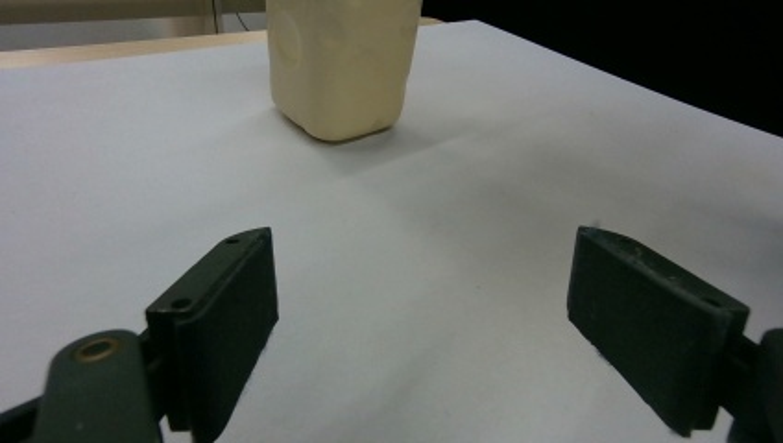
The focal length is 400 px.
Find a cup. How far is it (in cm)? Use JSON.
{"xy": [338, 65], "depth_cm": 24.4}
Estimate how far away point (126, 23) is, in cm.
139.6
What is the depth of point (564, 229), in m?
0.258
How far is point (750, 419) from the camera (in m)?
0.060
